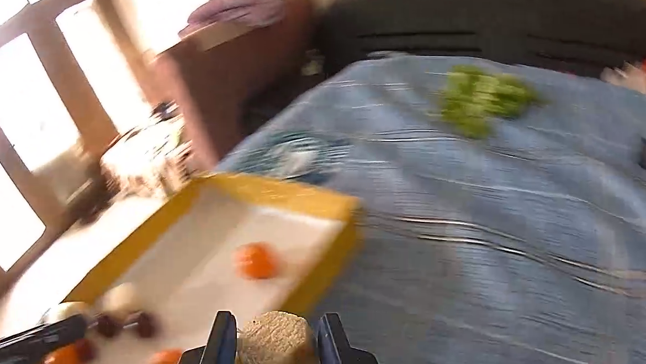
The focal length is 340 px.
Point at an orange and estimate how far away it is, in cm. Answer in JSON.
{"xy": [255, 260], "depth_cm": 28.9}
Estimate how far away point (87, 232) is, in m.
2.435
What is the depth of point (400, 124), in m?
0.409
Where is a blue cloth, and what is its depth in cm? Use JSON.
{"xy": [525, 270], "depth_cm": 20.0}
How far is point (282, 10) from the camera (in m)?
1.267
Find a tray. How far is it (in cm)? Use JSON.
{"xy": [175, 257], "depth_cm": 36.5}
